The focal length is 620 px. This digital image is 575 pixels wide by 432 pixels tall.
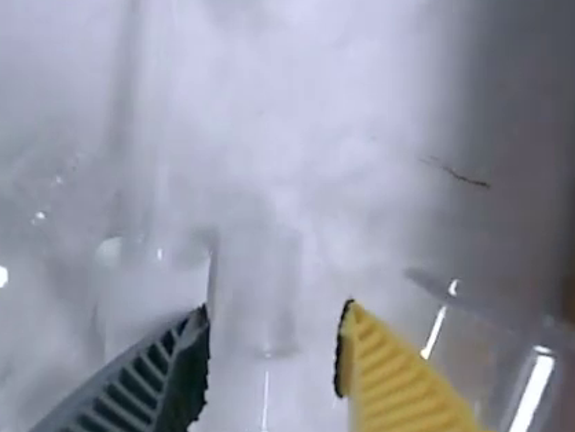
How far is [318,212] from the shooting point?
155 millimetres

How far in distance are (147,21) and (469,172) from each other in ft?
0.284

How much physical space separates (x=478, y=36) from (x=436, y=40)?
0.010 m

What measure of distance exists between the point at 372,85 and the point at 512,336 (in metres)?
0.071

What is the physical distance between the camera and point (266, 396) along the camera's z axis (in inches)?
6.14

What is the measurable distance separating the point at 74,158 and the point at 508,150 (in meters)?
0.106

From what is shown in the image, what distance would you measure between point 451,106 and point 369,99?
0.068ft

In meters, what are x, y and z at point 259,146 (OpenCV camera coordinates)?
(-0.007, -0.017, 0.152)

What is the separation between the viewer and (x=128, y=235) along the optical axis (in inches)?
5.88

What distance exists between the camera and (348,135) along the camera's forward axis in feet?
0.505

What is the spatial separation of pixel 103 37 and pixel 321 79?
53mm

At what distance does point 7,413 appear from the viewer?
0.149m

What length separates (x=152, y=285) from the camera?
150 millimetres

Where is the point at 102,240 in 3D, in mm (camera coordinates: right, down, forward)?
(-45, 6, 149)

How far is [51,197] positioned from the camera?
0.481 ft

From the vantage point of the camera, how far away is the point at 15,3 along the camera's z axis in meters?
0.143

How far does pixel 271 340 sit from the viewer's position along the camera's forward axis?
0.155m

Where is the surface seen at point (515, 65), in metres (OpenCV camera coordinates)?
(0.056, -0.037, 0.158)
